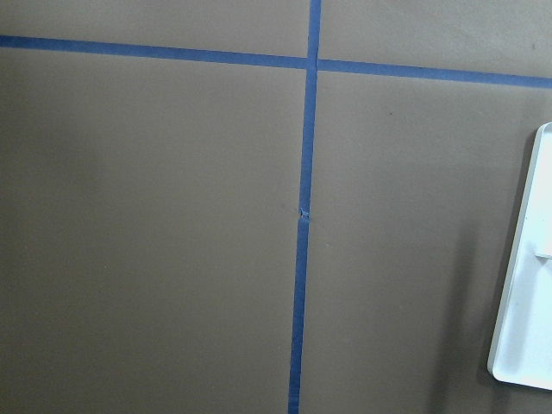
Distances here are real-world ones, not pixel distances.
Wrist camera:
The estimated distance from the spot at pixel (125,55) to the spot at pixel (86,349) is 25.4 centimeters.
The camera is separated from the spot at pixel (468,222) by 36.7 centimeters.
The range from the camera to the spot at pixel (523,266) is 36.9 centimeters.
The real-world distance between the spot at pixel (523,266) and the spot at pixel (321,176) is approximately 20.5 centimeters.
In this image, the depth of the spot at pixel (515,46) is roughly 36.7 centimeters.
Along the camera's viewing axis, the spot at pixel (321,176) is 35.7 centimeters out.
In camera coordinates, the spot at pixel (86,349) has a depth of 34.5 centimeters.
